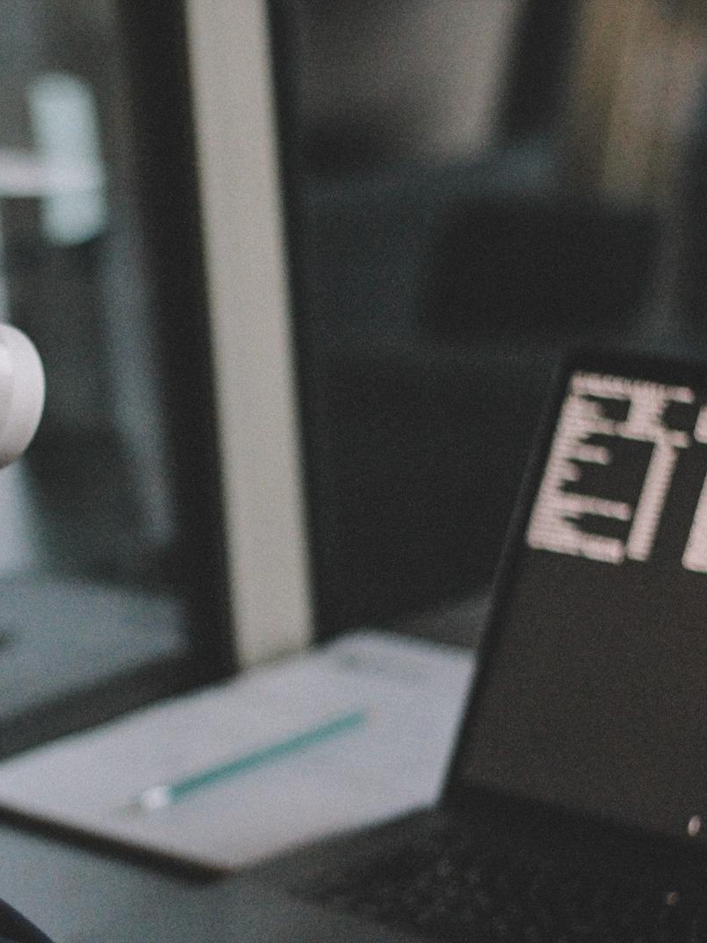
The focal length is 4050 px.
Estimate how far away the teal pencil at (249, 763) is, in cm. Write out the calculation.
Edges: (136, 805), (365, 717)
Physical size parallel to the image plane ≈ 13.0 cm
Size in pixels = sqrt((365 - 136)^2 + (805 - 717)^2) = 245 px
Distance from the camera = focal length * physical size / size in pixels = 4050 * 13.0 / 245 = 214.9 cm
